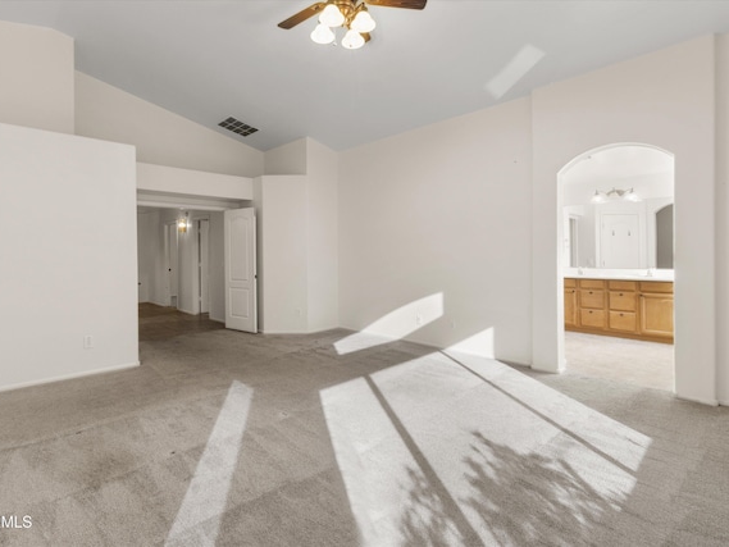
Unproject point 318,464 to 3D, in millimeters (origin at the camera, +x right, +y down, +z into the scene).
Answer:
(-300, 1229, 2463)

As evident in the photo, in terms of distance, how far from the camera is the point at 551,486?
2.26 m

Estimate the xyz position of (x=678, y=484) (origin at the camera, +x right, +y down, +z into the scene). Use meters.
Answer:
(1.82, 1.23, 2.30)

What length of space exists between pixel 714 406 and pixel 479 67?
156 inches

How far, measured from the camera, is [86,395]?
368 cm

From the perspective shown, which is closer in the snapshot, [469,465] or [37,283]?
[469,465]

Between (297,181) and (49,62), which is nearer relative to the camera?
(49,62)

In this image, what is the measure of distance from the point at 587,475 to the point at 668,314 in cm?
471

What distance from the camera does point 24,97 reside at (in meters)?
4.41

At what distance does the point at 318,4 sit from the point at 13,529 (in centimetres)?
372

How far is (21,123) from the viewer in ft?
14.4

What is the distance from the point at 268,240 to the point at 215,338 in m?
1.91

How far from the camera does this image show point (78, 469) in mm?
2341

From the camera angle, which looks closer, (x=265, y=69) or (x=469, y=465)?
(x=469, y=465)

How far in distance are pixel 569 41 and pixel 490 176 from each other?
1.65m

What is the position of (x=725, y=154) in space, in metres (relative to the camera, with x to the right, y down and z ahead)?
(3.16, -1.04, 3.49)

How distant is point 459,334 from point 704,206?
291 cm

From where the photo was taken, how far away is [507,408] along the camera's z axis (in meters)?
3.44

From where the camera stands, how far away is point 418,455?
2.60m

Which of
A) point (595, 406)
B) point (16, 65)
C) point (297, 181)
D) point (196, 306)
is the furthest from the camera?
point (196, 306)

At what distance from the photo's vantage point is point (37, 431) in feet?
9.50

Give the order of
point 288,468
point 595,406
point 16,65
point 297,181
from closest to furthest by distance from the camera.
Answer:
point 288,468 < point 595,406 < point 16,65 < point 297,181

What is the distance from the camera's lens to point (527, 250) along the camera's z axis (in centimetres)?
469
